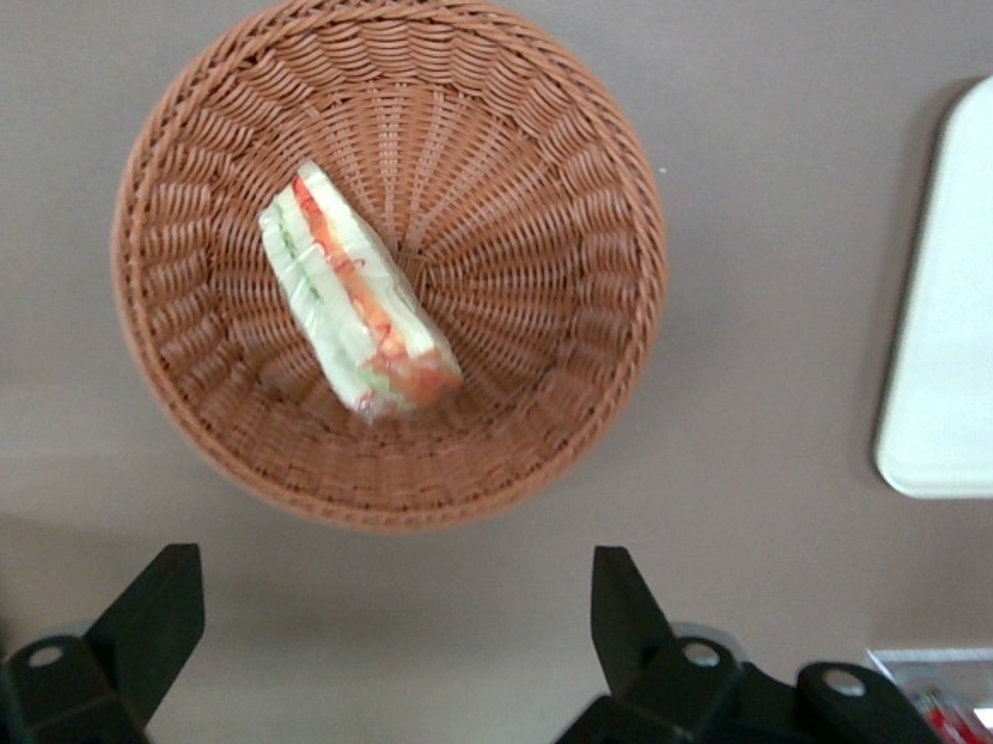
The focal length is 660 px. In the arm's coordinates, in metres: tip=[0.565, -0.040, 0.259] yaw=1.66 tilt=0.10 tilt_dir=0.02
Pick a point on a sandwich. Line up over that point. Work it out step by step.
Sandwich: pixel (354, 299)
Going straight down, the gripper lands at: (424, 381)
Offset right in the picture ≈ -0.033 m
Offset up in the picture ≈ 0.033 m
Picture right, in the arm's axes = (cos(yaw), sin(yaw)) = (cos(1.66), sin(1.66)) = (-0.089, 0.996)
Picture up, in the arm's axes = (-sin(yaw), cos(yaw)) = (-0.996, -0.089)
Move = offset right × picture right + offset up × picture up = -0.033 × (-0.089, 0.996) + 0.033 × (-0.996, -0.089) = (-0.030, -0.036) m
New position = tip + move = (0.565, -0.040) + (-0.030, -0.036) = (0.535, -0.076) m
Length of the move = √((-0.030)² + (-0.036)²) = 0.047 m
Already lined up (within 0.02 m)? 0.047 ≥ 0.02, so no
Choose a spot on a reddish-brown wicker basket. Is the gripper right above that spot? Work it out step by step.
Reddish-brown wicker basket: pixel (567, 215)
Going straight down, the gripper lands at: (424, 381)
Offset right in the picture ≈ 0.079 m
Offset up in the picture ≈ 0.063 m
Picture right, in the arm's axes = (cos(yaw), sin(yaw)) = (cos(1.66), sin(1.66)) = (-0.089, 0.996)
Picture up, in the arm's axes = (-sin(yaw), cos(yaw)) = (-0.996, -0.089)
Move = offset right × picture right + offset up × picture up = 0.079 × (-0.089, 0.996) + 0.063 × (-0.996, -0.089) = (-0.070, 0.073) m
New position = tip + move = (0.565, -0.040) + (-0.070, 0.073) = (0.495, 0.033) m
Length of the move = √((-0.070)² + 0.073²) = 0.101 m
Lined up (within 0.02 m)? 0.101 ≥ 0.02, so no
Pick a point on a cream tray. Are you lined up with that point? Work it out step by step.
Cream tray: pixel (946, 337)
Going straight down, the gripper lands at: (424, 381)
Offset right in the picture ≈ 0.325 m
Offset up in the picture ≈ -0.014 m, ignoring height (the point only appears above the landing spot because of the viewpoint)
Picture right, in the arm's axes = (cos(yaw), sin(yaw)) = (cos(1.66), sin(1.66)) = (-0.089, 0.996)
Picture up, in the arm's axes = (-sin(yaw), cos(yaw)) = (-0.996, -0.089)
Move = offset right × picture right + offset up × picture up = 0.325 × (-0.089, 0.996) + (-0.014) × (-0.996, -0.089) = (-0.015, 0.325) m
New position = tip + move = (0.565, -0.040) + (-0.015, 0.325) = (0.550, 0.285) m
Length of the move = √((-0.015)² + 0.325²) = 0.325 m
Lined up (within 0.02 m)? 0.325 ≥ 0.02, so no
